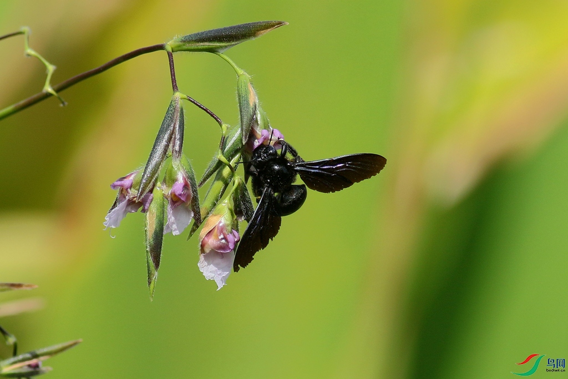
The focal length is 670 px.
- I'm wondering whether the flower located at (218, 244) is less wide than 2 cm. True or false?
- true
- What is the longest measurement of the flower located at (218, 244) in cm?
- 1.9 cm
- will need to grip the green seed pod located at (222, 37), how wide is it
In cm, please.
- 0.5 cm
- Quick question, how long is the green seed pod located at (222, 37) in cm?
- 2.5 cm
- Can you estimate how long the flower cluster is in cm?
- 6.0 cm
